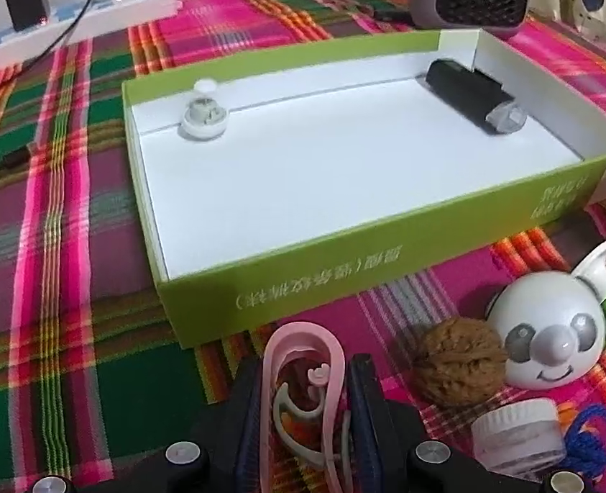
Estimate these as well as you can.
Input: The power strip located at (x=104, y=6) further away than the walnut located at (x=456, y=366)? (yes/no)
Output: yes
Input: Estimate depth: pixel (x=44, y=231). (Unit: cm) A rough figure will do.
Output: Roughly 19 centimeters.
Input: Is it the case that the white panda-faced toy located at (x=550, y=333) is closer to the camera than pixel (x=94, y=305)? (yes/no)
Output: yes
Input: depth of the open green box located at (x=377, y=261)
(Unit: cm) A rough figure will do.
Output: 15 centimeters.
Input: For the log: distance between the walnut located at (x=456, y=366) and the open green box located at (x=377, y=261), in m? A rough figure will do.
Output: Roughly 0.05 meters in a straight line.
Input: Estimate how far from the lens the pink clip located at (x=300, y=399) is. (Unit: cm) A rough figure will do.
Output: The depth is 11 centimeters.
